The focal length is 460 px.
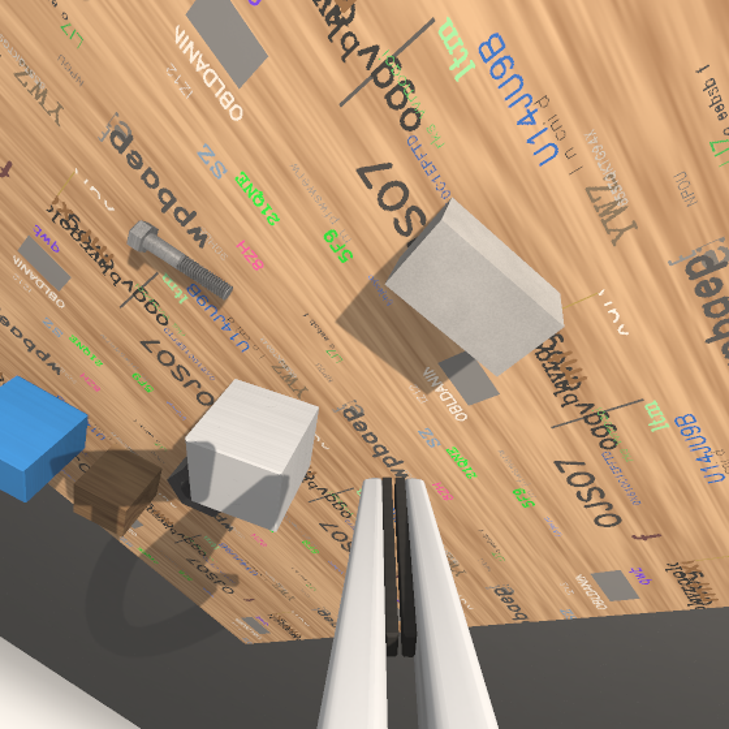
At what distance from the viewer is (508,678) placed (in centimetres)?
165.6

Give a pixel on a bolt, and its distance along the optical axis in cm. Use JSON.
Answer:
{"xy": [175, 257], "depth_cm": 20.6}

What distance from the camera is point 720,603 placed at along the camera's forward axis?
246 mm

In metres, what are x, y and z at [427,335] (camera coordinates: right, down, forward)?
(0.028, -0.013, 0.203)

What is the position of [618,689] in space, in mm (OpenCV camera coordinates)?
(823, 1051, 1492)

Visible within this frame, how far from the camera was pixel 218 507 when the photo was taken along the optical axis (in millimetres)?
239

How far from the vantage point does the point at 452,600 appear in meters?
0.082

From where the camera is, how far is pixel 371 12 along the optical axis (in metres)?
0.143

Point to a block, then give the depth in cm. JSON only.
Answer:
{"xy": [477, 289], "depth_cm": 15.7}

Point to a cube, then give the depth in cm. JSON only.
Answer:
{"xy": [251, 453], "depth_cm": 21.4}

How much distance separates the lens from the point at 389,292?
0.196 meters

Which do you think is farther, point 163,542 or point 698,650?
point 698,650

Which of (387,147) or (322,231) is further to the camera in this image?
(322,231)

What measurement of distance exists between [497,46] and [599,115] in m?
0.038

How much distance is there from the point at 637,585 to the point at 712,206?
0.684 ft

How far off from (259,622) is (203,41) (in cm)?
44.4

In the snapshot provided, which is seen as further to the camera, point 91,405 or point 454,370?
point 91,405

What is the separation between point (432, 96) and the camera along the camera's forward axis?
0.497 ft

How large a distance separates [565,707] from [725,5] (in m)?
2.124

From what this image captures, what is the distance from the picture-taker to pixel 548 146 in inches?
5.92
